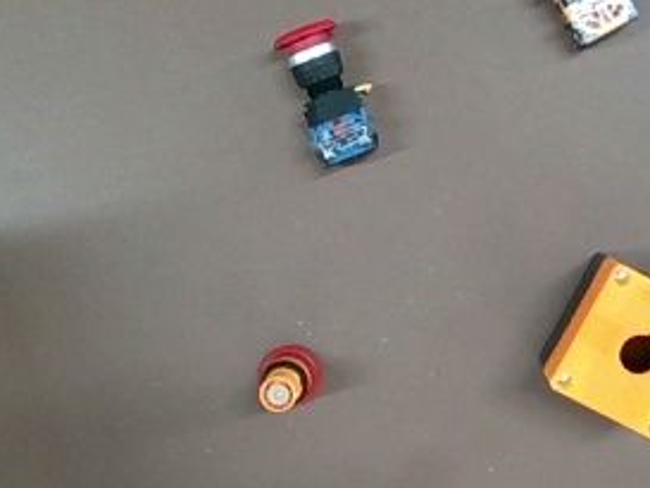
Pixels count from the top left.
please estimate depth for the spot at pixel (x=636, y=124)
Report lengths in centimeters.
Around 53.3 cm.

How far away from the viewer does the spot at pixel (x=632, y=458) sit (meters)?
Around 0.553 m.

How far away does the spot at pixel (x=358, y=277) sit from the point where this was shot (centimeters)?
Around 56.2 cm.

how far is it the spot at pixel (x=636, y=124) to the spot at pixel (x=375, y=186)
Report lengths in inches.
Around 6.2 in.

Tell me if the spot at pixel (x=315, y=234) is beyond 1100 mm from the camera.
No.

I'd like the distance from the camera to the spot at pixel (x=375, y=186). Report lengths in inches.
Around 21.8 in.

